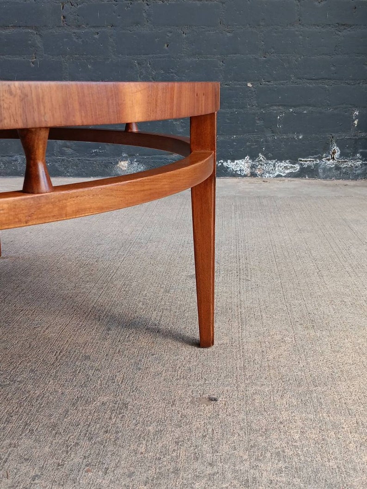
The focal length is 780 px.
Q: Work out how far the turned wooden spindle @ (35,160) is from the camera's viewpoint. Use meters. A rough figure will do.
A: about 1.02m
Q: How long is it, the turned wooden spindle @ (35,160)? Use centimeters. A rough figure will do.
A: about 9cm
